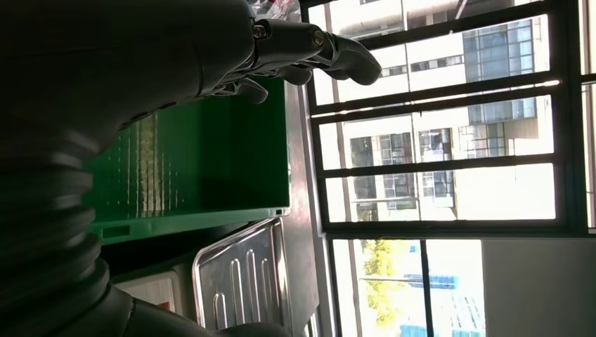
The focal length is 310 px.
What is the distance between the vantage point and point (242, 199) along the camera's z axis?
1.801 ft
